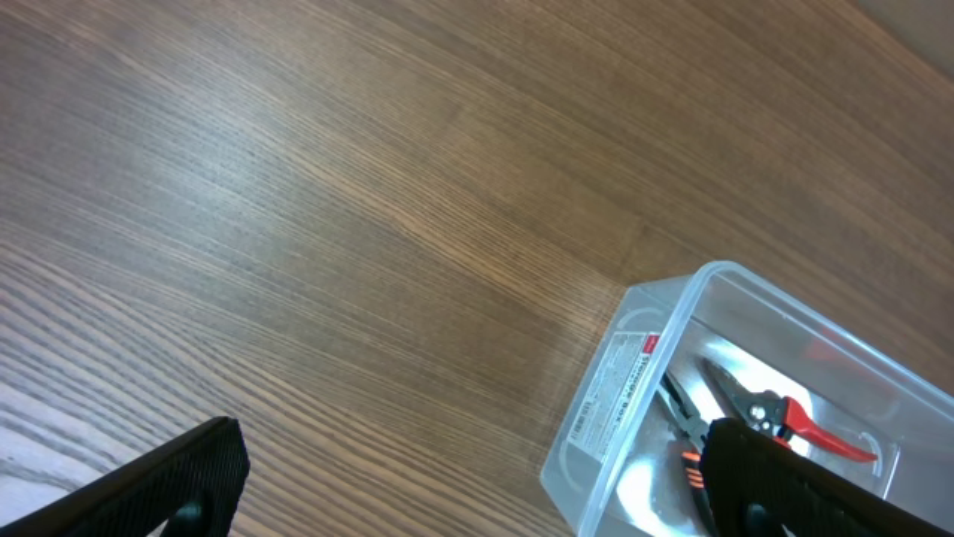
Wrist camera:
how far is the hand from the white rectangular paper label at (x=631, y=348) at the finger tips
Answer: Approx. 9 in
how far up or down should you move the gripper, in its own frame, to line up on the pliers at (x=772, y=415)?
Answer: Down by 7 in
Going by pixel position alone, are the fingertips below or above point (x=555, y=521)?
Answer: Above
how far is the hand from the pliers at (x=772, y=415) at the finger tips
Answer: Approx. 14 in
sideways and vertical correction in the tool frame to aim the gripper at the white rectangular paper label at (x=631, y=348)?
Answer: Right by 4 in, down by 4 in
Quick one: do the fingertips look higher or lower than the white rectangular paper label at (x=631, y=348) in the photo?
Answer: Lower
